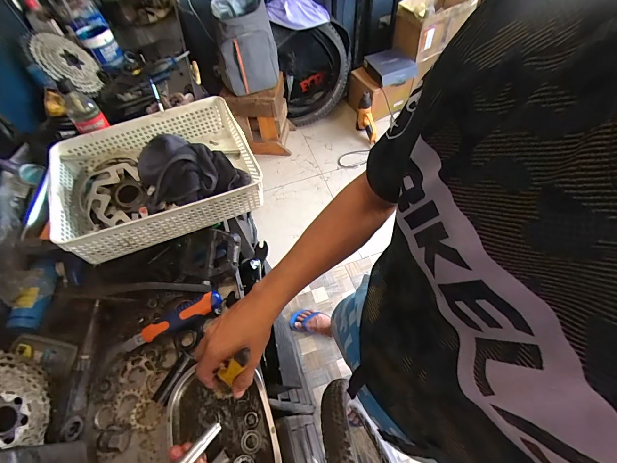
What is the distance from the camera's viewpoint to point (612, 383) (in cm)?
14.3

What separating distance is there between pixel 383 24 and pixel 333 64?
0.497 metres

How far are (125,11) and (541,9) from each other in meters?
1.352

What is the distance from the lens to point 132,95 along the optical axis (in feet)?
2.927

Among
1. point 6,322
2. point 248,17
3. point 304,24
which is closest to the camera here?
point 6,322

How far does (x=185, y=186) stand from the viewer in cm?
51.9

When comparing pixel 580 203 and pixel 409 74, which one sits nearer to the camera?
pixel 580 203

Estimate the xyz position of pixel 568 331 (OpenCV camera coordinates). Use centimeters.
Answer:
(14.0, 5.4, 16.4)

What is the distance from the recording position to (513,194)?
0.594 ft

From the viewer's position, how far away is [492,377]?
0.670 ft

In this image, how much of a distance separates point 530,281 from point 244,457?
44.3cm

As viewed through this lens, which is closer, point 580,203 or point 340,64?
point 580,203

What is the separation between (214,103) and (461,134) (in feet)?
1.716

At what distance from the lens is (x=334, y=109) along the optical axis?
1928mm

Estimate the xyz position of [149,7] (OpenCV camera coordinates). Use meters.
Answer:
(-0.601, -0.844, 1.146)

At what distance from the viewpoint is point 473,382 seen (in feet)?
0.725

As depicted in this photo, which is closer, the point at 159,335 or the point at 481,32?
the point at 481,32

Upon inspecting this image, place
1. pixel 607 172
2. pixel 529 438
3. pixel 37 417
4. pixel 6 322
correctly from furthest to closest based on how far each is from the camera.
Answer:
pixel 6 322 → pixel 37 417 → pixel 529 438 → pixel 607 172

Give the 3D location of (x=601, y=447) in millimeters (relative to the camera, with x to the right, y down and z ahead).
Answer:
(149, 110, 155)

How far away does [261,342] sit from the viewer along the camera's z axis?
41.6 centimetres

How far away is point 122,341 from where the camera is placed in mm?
543

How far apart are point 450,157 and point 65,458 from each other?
0.583 metres

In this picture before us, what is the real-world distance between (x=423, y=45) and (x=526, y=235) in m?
2.014
